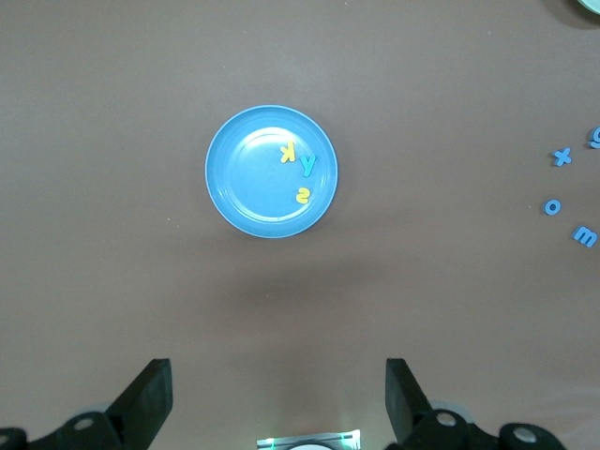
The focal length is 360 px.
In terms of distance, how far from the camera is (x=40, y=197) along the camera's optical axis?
560 mm

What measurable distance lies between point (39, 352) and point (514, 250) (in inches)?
32.62

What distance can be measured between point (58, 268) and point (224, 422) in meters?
0.39

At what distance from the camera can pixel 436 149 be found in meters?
0.57

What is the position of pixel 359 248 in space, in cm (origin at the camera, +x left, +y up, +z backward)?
(-9.3, -3.3, -59.8)

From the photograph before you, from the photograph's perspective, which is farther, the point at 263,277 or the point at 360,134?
the point at 263,277

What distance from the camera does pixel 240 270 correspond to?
1.964 feet

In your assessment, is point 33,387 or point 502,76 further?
point 33,387

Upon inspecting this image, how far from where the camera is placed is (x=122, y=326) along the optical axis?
24.16 inches

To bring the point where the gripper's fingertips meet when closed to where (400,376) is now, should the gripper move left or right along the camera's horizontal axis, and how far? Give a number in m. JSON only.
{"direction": "right", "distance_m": 0.046}

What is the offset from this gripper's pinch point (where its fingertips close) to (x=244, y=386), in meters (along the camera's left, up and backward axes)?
(0.095, -0.220, -0.484)

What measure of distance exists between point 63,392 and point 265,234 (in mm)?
466

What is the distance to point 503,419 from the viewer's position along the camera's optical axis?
0.68 m

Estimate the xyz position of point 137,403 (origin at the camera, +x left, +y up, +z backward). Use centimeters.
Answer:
(5.4, -5.7, -11.8)

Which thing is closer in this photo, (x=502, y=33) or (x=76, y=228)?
(x=502, y=33)

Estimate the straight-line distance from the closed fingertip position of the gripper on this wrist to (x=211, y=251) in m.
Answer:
0.45

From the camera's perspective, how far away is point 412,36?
1.732 ft

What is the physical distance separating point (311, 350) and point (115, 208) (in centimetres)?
40.1

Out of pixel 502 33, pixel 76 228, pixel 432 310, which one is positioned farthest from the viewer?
pixel 432 310

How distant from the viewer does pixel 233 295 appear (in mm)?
608

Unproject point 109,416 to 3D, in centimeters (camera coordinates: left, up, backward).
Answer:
(6.0, -5.8, -11.1)

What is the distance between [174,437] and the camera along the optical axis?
2.190 ft

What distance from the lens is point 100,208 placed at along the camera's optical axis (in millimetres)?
568

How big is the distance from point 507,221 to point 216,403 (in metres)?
0.60

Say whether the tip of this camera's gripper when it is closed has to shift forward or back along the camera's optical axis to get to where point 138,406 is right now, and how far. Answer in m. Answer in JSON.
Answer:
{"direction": "back", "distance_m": 0.046}

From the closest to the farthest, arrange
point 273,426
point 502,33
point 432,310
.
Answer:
point 502,33 → point 432,310 → point 273,426

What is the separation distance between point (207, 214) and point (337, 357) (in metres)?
0.34
